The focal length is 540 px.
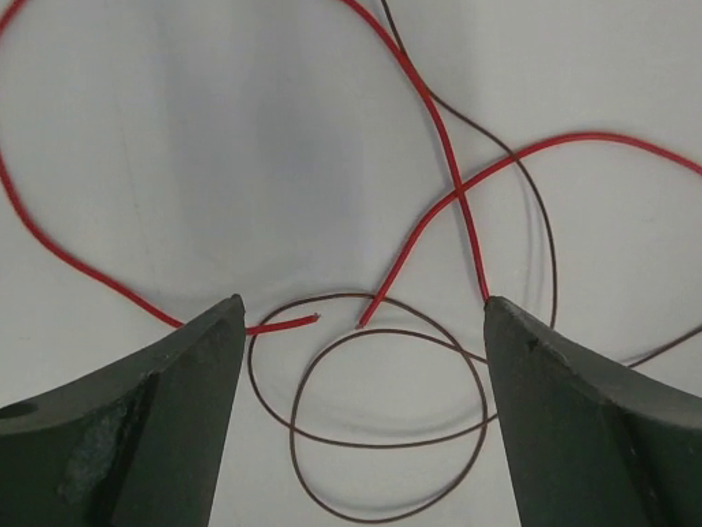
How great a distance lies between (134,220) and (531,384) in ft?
0.597

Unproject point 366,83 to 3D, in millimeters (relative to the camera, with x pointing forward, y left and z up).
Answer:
(219, -7, 75)

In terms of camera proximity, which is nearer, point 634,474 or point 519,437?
point 634,474

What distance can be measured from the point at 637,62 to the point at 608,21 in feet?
0.071

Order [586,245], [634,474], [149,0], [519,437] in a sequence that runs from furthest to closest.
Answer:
[586,245], [149,0], [519,437], [634,474]

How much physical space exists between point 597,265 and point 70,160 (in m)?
0.233

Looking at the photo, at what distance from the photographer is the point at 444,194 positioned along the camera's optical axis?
0.229 m

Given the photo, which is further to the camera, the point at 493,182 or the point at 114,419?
the point at 493,182

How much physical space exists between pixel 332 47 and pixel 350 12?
15 mm

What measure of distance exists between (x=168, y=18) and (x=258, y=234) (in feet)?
0.310

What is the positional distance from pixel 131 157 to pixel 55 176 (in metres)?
0.033

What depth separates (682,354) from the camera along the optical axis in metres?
0.246

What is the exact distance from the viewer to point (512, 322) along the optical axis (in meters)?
0.119

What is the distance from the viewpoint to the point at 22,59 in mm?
214

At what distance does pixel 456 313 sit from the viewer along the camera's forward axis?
0.239m

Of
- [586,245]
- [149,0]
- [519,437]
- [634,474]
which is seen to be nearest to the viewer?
[634,474]

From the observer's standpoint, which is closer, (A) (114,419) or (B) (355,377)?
(A) (114,419)

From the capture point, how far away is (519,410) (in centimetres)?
11.4

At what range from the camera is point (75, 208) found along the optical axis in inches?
8.90

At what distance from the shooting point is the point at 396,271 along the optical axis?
0.232 meters

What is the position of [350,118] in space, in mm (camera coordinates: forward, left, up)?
(222, 0, 61)

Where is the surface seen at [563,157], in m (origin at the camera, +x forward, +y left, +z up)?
(0.227, -0.093, 0.046)

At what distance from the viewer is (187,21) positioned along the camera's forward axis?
21.3 centimetres
